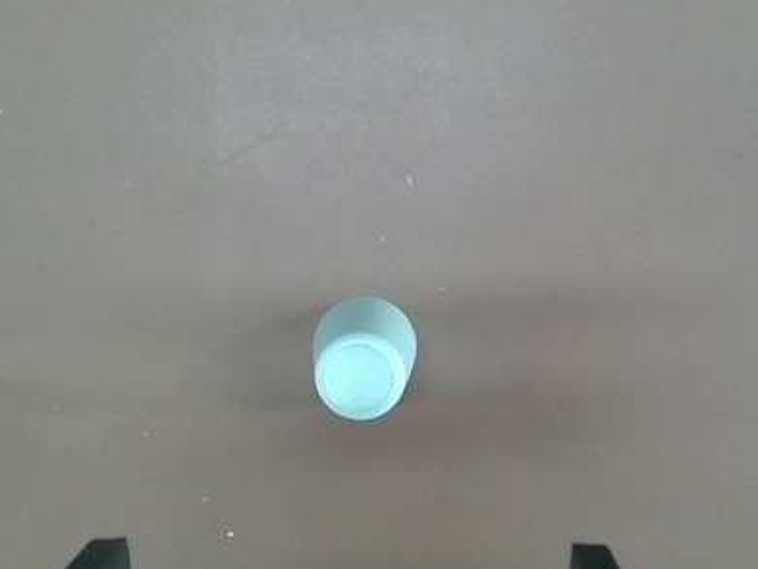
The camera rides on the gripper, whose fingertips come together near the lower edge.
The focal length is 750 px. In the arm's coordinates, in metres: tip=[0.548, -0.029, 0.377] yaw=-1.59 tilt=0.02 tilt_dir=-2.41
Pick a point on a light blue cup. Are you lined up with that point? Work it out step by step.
Light blue cup: pixel (367, 336)
Going straight down, the gripper lands at: (381, 313)
Offset right in the image ≈ -0.009 m
Offset up in the image ≈ -0.006 m
Image right, in the arm's axes = (cos(yaw), sin(yaw)) = (cos(-1.59), sin(-1.59)) = (-0.019, -1.000)
Image up, in the arm's axes = (-sin(yaw), cos(yaw)) = (1.000, -0.019)
Move = offset right * image right + offset up * image up = -0.009 * (-0.019, -1.000) + (-0.006) * (1.000, -0.019) = (-0.006, 0.009) m
New position = tip + move = (0.548, -0.029) + (-0.006, 0.009) = (0.542, -0.020) m
Distance to move = sqrt((-0.006)^2 + 0.009^2) = 0.011 m
Lined up (within 0.02 m)? 0.011 < 0.02, so yes
